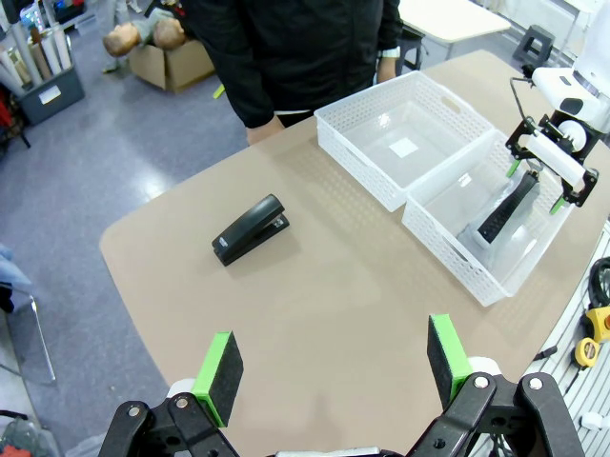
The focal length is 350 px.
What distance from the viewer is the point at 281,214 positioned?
1.770ft

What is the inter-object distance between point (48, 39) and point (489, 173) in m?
2.661

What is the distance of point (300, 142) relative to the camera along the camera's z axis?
630 millimetres

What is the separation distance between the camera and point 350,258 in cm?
51.1

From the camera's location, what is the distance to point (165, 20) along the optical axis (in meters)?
1.694

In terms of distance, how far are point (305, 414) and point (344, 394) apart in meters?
0.056

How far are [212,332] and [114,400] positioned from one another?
1.085 m

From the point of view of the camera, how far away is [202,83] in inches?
85.25

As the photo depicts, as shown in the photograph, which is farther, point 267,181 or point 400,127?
point 400,127

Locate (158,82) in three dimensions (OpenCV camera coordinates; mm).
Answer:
(-1016, -1042, 2071)

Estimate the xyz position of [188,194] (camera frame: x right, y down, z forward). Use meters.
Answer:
(-0.199, -0.066, 0.557)

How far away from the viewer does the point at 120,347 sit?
1.254 m

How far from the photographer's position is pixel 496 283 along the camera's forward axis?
0.417 m

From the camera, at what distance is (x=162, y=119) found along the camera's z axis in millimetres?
1982

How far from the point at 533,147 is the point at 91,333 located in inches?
63.64

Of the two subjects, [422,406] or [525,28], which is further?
[525,28]

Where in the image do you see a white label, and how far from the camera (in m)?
[405,145], 0.640 m

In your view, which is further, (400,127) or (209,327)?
(400,127)
